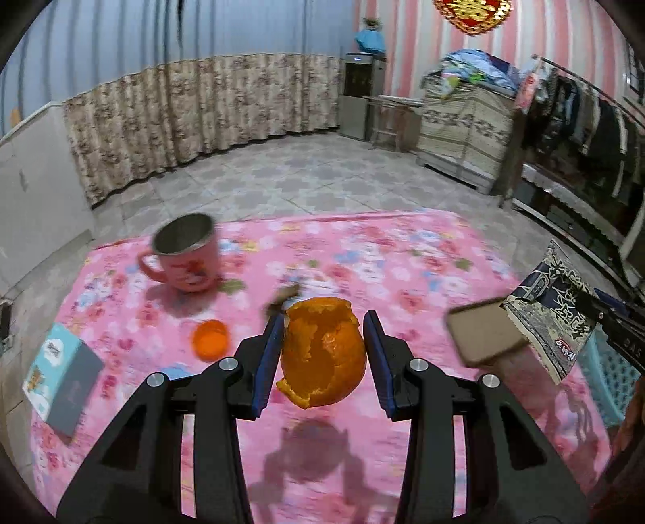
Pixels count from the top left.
Along the camera's viewing axis, the pink flowered tablecloth at pixel (403, 258) is 32.2 centimeters out.
Measured point to point, the hollow orange peel at pixel (323, 355) and the point at (196, 349) are 16.7 centimeters apart.
The estimated depth of the brown flat board at pixel (484, 335) from the camera is 22.6 centimeters.
